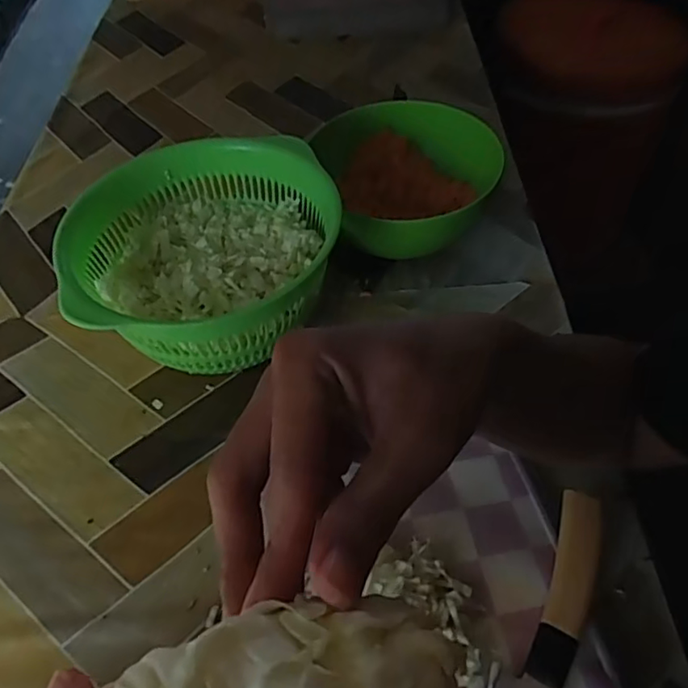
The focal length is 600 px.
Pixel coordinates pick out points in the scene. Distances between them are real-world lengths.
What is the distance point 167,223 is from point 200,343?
159mm

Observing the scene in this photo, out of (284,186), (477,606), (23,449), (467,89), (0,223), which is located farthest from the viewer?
(467,89)

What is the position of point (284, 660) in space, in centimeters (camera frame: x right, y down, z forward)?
(-1.5, 8.0, 15.1)

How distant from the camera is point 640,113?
1.200 metres

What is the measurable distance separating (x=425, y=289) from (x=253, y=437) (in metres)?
0.391

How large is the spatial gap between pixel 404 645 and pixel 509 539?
273mm

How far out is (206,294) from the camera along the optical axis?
469 mm

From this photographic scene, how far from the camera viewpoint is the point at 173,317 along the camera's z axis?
1.560 feet

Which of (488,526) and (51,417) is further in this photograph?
(51,417)

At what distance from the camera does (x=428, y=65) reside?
37.12 inches

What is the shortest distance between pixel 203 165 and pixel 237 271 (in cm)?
14.1

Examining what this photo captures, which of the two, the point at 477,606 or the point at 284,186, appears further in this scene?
the point at 284,186

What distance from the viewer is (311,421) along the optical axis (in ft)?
0.627

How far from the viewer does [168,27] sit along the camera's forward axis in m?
0.960

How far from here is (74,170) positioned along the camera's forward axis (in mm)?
719

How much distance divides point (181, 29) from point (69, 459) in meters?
0.756

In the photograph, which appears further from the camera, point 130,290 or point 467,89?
point 467,89

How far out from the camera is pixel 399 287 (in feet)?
1.912

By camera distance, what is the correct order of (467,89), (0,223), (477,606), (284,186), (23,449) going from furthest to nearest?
(467,89) → (0,223) → (284,186) → (23,449) → (477,606)

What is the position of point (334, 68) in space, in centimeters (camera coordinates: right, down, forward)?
(-1.4, -42.5, 92.2)

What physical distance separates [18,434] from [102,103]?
1.685ft

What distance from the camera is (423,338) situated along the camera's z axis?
0.226 metres

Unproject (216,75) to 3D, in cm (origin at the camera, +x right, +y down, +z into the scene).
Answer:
(-17.5, -36.8, 81.9)
